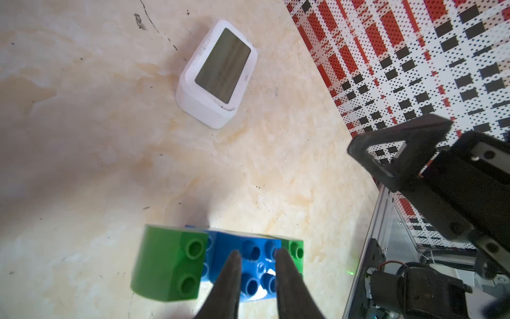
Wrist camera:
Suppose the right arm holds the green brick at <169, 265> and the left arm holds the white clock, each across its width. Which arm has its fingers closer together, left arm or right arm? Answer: right arm
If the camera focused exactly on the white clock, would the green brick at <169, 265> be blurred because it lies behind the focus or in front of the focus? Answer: in front of the focus
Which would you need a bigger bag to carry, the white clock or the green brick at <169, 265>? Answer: the white clock
